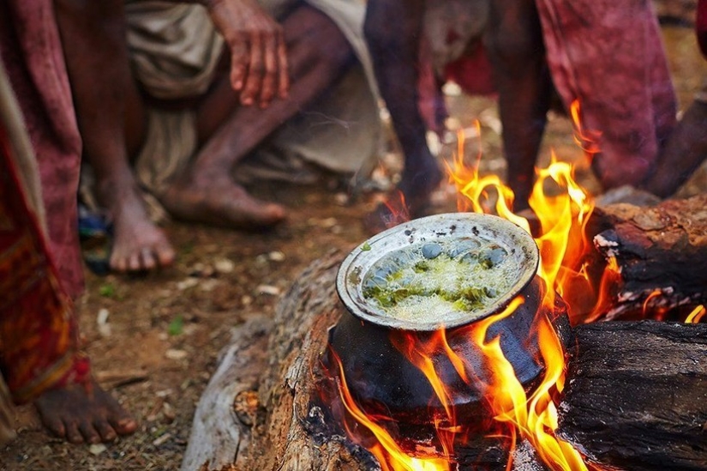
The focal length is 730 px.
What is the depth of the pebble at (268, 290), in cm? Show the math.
Endpoints: (256, 288), (280, 291)
True span ~ 12.3 cm
Span in the image = sqrt((280 - 256)**2 + (291 - 288)**2) = 24 px
Depth = focal length * true span / span in the image = 730 * 12.3 / 24 = 374.1 cm
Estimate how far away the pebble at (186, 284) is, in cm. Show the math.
Endpoints: (177, 287), (198, 279)
True span ~ 11.9 cm
Span in the image = sqrt((198 - 177)**2 + (287 - 279)**2) = 22 px
Depth = focal length * true span / span in the image = 730 * 11.9 / 22 = 394.9 cm
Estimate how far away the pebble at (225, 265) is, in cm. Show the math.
Endpoints: (213, 265), (234, 265)
True span ~ 11.3 cm
Span in the image = 234 - 213 = 21 px
Depth = focal length * true span / span in the image = 730 * 11.3 / 21 = 392.8 cm
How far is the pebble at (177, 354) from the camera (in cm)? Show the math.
Endpoints: (165, 353), (187, 356)
True span ~ 10.2 cm
Span in the image = sqrt((187 - 165)**2 + (356 - 353)**2) = 22 px
Depth = focal length * true span / span in the image = 730 * 10.2 / 22 = 338.5 cm
